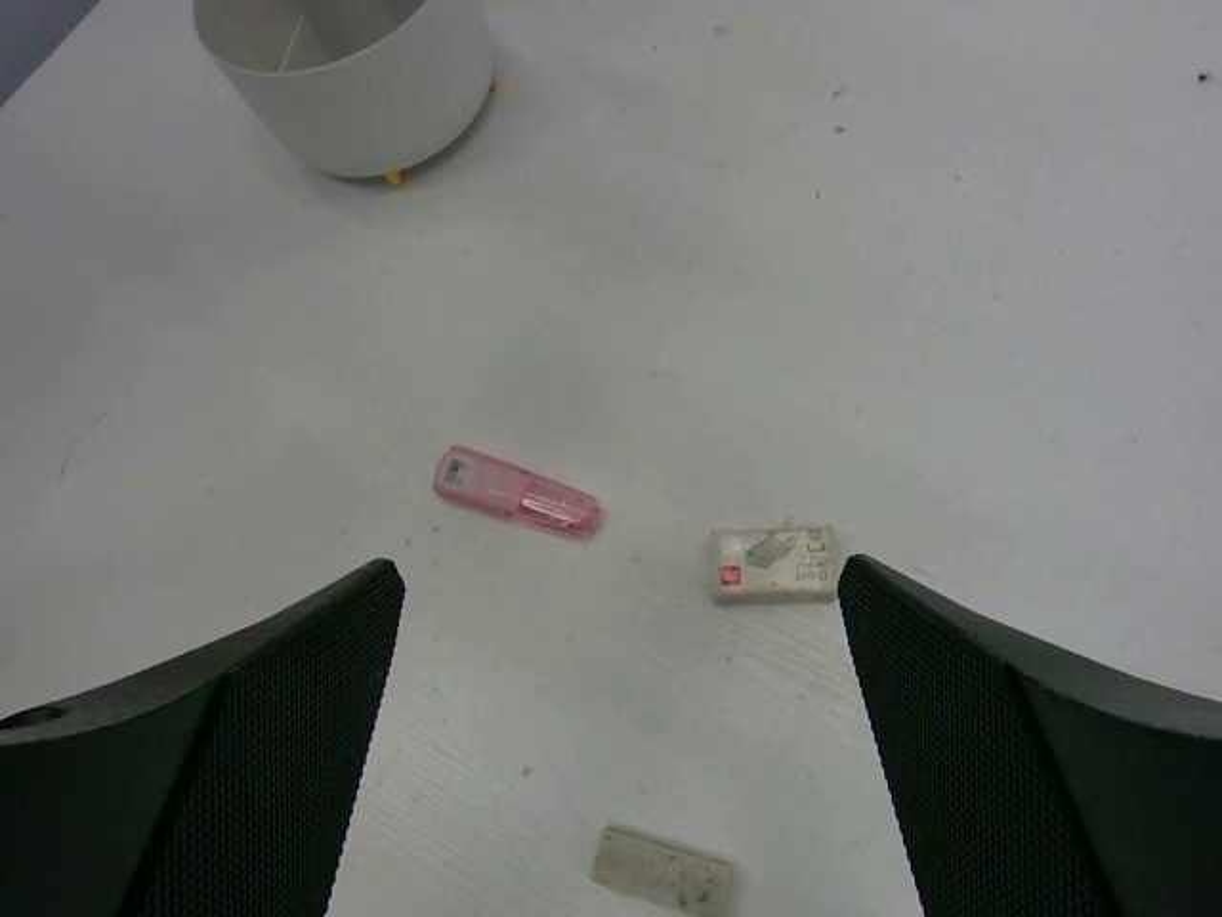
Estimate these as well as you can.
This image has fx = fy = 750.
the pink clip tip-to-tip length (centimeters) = 8.7
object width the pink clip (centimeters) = 2.4
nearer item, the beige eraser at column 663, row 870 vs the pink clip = beige eraser
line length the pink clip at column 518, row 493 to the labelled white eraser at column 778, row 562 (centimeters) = 12.5
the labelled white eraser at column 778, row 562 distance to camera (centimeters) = 32.6
